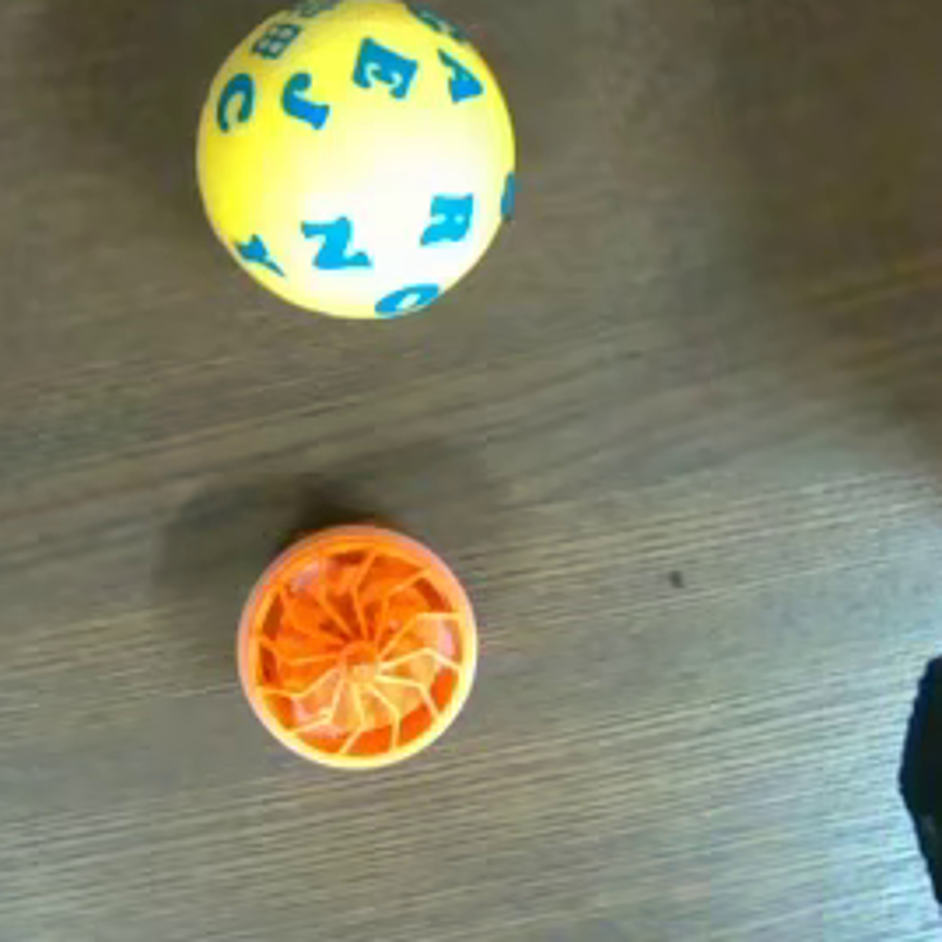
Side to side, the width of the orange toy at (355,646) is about 0.051 meters.
